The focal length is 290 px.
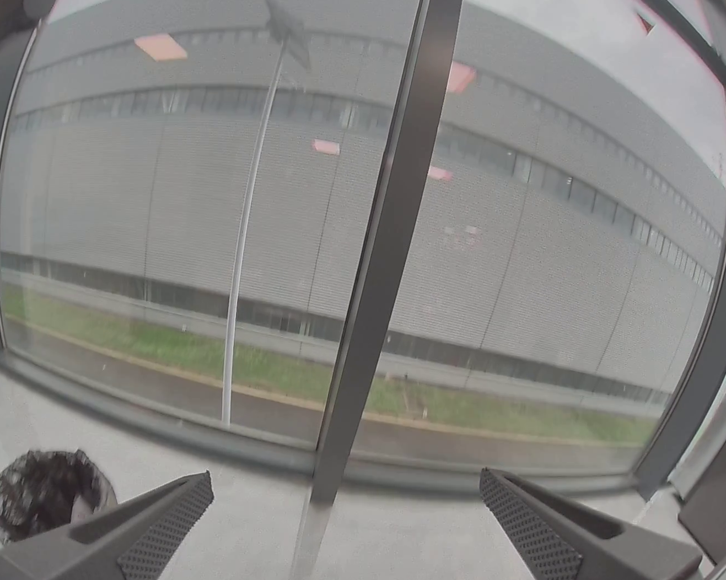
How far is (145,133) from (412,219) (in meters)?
0.70

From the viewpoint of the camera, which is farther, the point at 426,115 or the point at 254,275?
the point at 254,275

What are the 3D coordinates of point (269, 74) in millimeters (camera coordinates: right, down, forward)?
(-205, -515, 576)

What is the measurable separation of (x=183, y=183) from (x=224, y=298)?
0.996 feet

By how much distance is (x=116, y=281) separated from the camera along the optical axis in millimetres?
638

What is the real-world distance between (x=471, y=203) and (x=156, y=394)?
101.7 centimetres

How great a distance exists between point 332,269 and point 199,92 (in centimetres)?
55.9

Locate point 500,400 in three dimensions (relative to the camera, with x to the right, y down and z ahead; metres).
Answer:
(0.406, 0.307, 0.749)

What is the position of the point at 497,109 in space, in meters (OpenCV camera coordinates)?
(0.327, -0.442, 0.613)

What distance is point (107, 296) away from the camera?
0.64 metres

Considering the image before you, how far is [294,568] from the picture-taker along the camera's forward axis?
41.9 centimetres

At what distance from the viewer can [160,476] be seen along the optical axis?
52.4 cm

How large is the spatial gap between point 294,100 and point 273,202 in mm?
246

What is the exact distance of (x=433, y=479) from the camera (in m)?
0.73

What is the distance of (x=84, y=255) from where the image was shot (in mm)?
618

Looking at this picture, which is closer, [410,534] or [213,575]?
[213,575]

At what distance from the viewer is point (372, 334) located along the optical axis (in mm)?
534

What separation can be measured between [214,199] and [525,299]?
31.86 inches

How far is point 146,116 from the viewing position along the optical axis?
57.0cm

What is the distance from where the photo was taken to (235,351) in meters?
0.69
